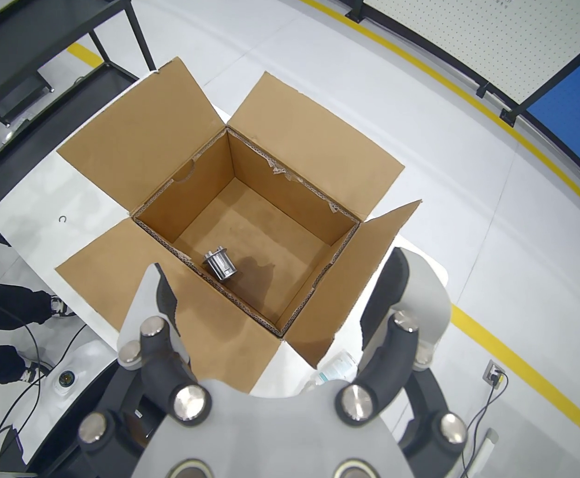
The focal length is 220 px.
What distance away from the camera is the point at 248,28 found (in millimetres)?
1619

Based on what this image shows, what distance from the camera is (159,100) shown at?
32.9 centimetres

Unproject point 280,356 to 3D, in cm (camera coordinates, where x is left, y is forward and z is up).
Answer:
(1.9, 45.6, -24.6)

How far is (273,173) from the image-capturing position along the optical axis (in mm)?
429

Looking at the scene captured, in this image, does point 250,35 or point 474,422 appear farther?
point 250,35

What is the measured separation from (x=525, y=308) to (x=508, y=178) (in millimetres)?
916

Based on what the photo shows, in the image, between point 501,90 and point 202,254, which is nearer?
point 202,254

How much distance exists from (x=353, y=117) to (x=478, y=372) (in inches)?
66.09

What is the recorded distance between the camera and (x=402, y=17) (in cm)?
170.3

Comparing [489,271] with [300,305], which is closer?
[300,305]

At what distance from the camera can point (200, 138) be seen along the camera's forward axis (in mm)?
385

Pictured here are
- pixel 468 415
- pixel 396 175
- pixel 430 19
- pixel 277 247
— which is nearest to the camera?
pixel 396 175

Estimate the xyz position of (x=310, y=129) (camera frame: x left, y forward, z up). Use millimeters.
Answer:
(-36, 397, 192)

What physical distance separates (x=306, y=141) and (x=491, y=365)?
5.212ft

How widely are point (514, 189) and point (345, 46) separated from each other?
167.8cm

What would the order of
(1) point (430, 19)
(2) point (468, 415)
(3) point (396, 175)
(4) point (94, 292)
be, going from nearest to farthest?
(4) point (94, 292)
(3) point (396, 175)
(2) point (468, 415)
(1) point (430, 19)

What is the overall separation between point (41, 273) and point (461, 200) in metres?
1.949

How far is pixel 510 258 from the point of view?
1.362 m

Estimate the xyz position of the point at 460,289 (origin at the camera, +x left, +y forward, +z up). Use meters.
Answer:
(-0.975, 1.256, -0.300)

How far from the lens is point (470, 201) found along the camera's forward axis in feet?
4.720

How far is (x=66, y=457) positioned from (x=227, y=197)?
0.855 m

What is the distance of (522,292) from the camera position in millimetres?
1307

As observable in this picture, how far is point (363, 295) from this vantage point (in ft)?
1.668
